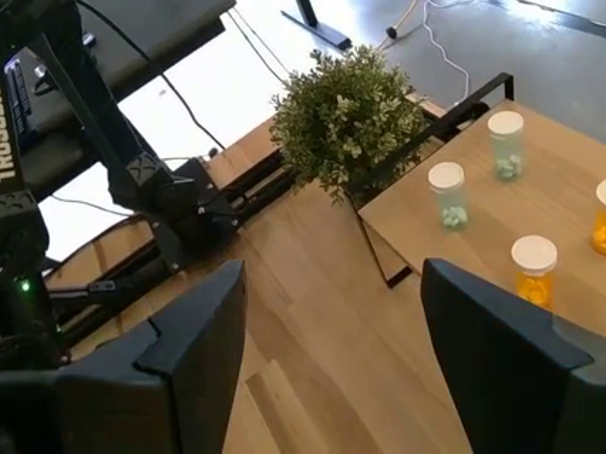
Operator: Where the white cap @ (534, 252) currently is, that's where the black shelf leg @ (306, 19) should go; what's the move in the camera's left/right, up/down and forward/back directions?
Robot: right by 10.3 centimeters, then down by 106.3 centimeters, then back by 235.4 centimeters
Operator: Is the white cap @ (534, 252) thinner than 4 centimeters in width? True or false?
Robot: true
